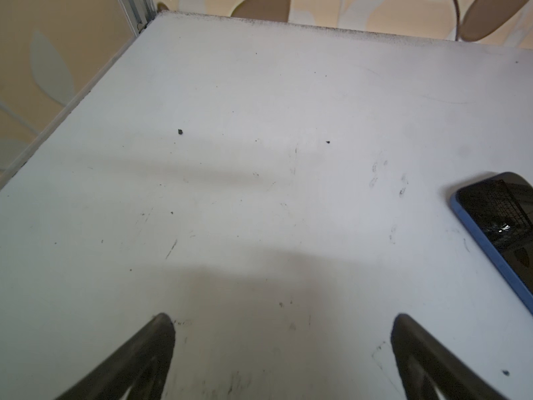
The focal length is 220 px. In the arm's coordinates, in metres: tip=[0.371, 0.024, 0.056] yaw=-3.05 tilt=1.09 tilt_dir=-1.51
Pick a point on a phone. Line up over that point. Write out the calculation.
Phone: pixel (521, 247)
Going straight down, the gripper lands at: (277, 340)
Gap right in the image ≈ 0.170 m
Gap up in the image ≈ 0.050 m
Image right, in the arm's axes = (cos(yaw), sin(yaw)) = (cos(-3.05), sin(-3.05)) = (-0.996, -0.091)
Image up, in the arm's axes = (-sin(yaw), cos(yaw)) = (0.091, -0.996)
Move = gap right × image right + gap up × image up = 0.170 × (-0.996, -0.091) + 0.050 × (0.091, -0.996) = (-0.165, -0.065) m
Target = tip + move = (0.371, 0.024) + (-0.165, -0.065) = (0.206, -0.041) m
Distance to move = √((-0.165)² + (-0.065)²) = 0.177 m
Lined up before moving (within 0.02 m)? 0.177 ≥ 0.02, so no
